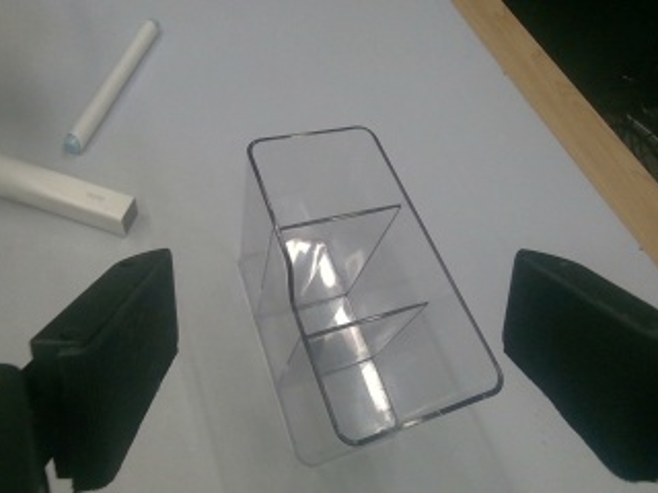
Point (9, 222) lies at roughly 25 centimeters from the camera.
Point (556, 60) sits 151 centimeters from the camera.
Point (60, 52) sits 33 centimeters from the camera.
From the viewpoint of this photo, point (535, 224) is 35 centimeters away.
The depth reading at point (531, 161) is 38 centimeters.
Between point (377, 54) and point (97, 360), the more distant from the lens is point (377, 54).
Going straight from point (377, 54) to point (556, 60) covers 137 centimeters.
